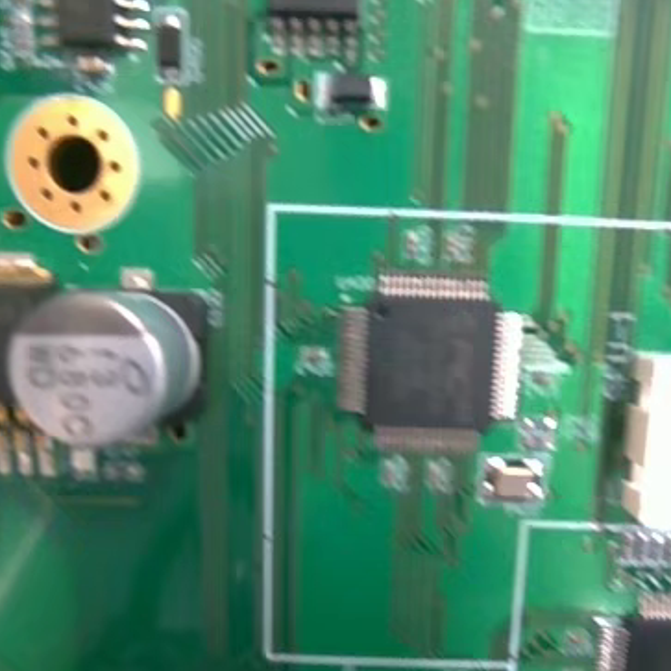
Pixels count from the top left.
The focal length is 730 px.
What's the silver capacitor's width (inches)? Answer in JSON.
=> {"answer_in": 0.5}
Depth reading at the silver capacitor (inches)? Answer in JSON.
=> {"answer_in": 1.8}
